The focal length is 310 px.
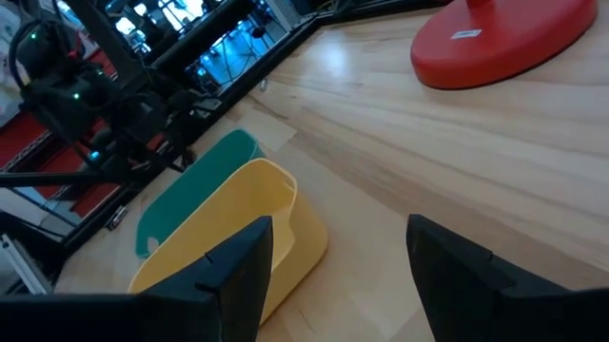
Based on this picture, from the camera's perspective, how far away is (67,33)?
41.9cm

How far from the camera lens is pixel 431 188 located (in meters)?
0.220

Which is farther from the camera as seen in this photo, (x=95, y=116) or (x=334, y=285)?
(x=95, y=116)

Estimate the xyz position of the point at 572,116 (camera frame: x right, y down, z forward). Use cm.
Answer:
(16.9, -3.6, 19.5)

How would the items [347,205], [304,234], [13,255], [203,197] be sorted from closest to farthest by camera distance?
[304,234] → [347,205] → [203,197] → [13,255]

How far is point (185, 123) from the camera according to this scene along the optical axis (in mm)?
636

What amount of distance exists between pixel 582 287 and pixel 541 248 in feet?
0.076

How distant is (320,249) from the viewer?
22.4 cm

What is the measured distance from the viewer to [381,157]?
275 mm

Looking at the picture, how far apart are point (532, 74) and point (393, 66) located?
0.161 metres

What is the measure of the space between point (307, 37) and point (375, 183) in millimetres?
531

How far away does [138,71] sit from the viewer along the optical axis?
1.826 ft

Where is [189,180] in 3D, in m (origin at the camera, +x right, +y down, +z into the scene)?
(-0.135, 0.009, 0.355)

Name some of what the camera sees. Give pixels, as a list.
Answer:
- yellow tray (237, 225)

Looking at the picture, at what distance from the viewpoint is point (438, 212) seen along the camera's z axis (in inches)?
8.04

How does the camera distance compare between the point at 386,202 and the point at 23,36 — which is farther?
the point at 23,36

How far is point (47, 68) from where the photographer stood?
41.3 centimetres

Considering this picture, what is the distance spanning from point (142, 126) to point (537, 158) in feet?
1.552
